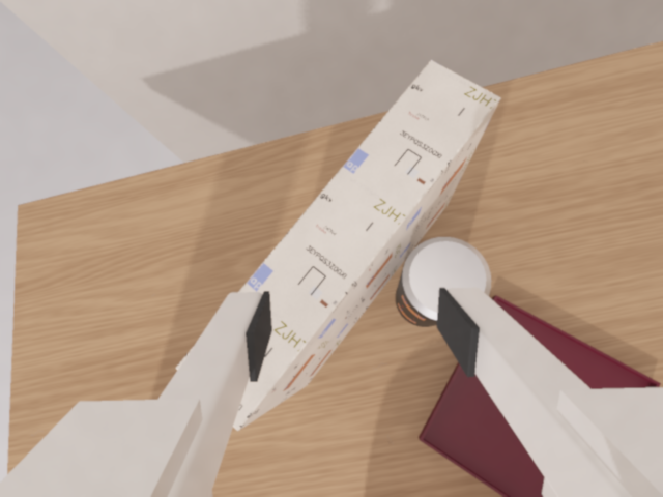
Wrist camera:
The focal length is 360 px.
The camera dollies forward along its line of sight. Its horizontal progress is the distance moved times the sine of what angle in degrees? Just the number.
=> 16
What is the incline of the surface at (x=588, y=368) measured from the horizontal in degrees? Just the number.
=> 0
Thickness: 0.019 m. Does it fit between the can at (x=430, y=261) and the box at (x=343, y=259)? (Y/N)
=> N
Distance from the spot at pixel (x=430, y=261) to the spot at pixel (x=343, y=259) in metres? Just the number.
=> 0.063
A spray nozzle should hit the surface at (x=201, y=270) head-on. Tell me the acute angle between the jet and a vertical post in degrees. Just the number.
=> 0
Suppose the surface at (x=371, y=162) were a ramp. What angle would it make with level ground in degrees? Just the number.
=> 0
